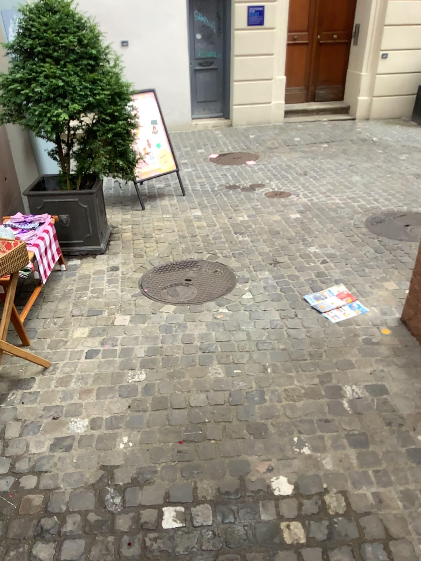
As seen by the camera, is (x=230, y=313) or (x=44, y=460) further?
(x=230, y=313)

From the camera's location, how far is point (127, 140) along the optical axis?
366cm

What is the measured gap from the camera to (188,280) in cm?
342

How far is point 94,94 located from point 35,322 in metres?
1.72

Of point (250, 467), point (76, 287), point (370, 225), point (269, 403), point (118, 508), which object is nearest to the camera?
point (118, 508)

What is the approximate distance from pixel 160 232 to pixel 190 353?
184 cm

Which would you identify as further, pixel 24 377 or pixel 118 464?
pixel 24 377

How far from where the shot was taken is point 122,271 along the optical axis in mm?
3580

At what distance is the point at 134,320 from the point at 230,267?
0.96 meters

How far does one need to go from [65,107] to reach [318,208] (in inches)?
102

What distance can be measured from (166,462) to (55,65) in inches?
109

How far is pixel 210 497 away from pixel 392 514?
707 mm

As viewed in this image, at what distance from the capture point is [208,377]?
2486mm

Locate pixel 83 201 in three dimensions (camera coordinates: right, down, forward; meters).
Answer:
(-1.01, -0.58, 3.71)

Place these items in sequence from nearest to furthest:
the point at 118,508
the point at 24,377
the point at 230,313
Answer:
the point at 118,508 → the point at 24,377 → the point at 230,313

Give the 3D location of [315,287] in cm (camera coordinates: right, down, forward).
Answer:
(75, 9, 327)

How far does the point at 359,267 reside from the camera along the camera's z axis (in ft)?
11.5

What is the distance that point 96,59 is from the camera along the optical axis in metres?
3.47

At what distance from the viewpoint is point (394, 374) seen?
244 centimetres

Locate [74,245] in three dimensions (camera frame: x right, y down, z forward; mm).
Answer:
(-1107, -237, 3805)

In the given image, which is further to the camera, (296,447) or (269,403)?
(269,403)

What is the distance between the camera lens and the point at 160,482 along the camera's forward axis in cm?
193

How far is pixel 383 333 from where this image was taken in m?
2.76
